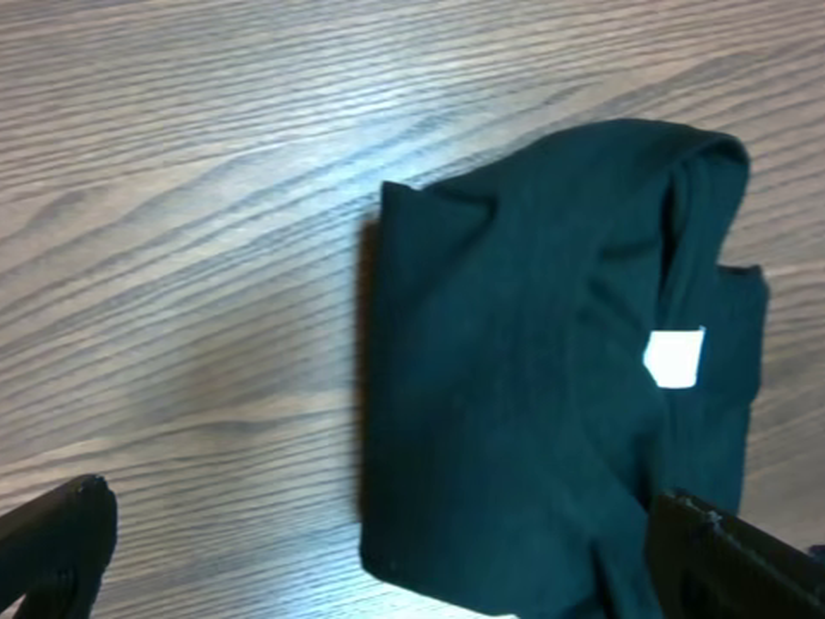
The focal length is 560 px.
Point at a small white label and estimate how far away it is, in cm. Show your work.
Location: (671, 355)
Edges: (673, 330), (673, 387)
Size in pixels = 387 - 330 = 57 px
Real size ≈ 2.7 cm
Depth = focal length * real size / size in pixels = 560 * 2.7 / 57 = 26.5 cm
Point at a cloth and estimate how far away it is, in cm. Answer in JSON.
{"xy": [549, 251], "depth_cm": 21.8}
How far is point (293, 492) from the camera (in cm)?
28.4
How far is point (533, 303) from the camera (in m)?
0.22
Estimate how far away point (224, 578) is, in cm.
28.1
